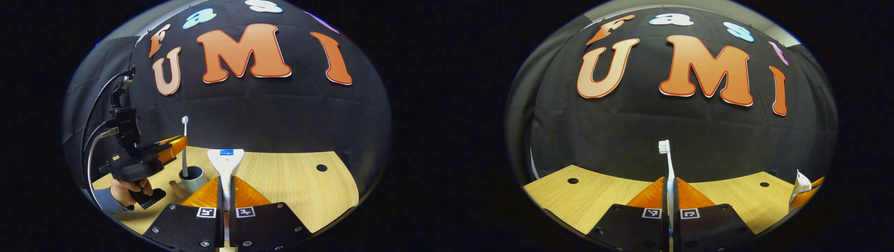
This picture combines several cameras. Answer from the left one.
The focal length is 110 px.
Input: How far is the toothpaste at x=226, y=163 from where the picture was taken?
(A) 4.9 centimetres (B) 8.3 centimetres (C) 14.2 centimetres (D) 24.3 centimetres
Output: (C) 14.2 centimetres
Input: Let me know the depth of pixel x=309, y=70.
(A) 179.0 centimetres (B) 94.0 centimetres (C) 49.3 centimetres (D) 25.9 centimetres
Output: (D) 25.9 centimetres
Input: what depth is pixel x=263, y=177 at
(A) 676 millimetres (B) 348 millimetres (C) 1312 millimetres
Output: (B) 348 millimetres
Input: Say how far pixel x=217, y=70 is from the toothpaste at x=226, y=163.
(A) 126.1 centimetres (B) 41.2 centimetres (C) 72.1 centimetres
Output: (B) 41.2 centimetres
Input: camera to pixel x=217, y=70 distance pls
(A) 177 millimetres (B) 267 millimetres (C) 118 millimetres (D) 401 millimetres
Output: (D) 401 millimetres
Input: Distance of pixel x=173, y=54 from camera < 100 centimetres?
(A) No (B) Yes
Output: (B) Yes
